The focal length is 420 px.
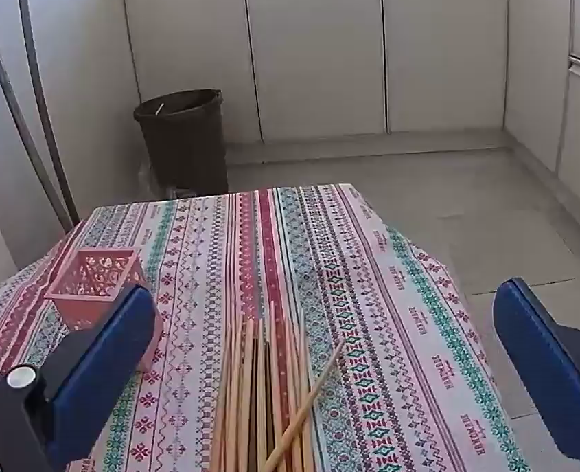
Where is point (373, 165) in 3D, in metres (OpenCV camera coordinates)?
(0.266, -0.225, 1.329)

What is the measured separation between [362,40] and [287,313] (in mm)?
980

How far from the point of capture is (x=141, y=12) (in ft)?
3.73

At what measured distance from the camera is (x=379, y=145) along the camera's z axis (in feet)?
4.37

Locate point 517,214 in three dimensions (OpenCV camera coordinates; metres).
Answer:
(0.587, -0.039, 0.985)

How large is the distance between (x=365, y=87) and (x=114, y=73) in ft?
2.53

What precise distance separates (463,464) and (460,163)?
1163 mm

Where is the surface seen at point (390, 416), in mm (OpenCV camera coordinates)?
(78, 151, 321)

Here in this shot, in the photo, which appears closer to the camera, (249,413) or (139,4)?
(249,413)

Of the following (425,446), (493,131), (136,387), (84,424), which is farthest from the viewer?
(493,131)

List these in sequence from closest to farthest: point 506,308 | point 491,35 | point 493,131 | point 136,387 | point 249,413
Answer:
point 506,308 < point 249,413 < point 136,387 < point 491,35 < point 493,131

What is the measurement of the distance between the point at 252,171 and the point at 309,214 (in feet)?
2.60

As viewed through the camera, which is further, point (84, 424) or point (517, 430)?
point (517, 430)

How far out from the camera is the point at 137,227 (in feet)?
2.01

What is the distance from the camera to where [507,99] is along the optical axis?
3.847ft

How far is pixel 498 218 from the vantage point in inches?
38.77

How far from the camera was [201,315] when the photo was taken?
0.45 m

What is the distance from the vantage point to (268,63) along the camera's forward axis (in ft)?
3.95

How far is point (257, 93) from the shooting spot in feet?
4.14

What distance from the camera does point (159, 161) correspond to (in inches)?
44.19

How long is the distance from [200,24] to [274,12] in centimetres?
23.3

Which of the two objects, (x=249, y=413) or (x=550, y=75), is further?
(x=550, y=75)

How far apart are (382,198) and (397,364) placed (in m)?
0.83
